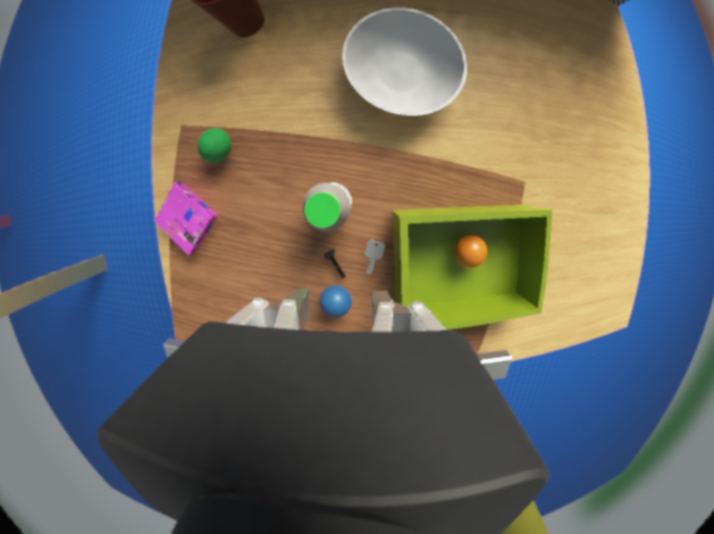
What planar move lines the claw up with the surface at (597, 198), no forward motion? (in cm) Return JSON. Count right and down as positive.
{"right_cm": 39, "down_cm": -6}
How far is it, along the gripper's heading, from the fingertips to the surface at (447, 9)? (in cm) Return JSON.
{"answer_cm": 19}
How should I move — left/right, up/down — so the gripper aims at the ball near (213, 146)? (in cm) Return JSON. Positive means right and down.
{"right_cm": -16, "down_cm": -11}
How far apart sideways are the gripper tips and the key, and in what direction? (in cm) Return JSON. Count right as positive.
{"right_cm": 3}
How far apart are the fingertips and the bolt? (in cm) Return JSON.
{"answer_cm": 18}
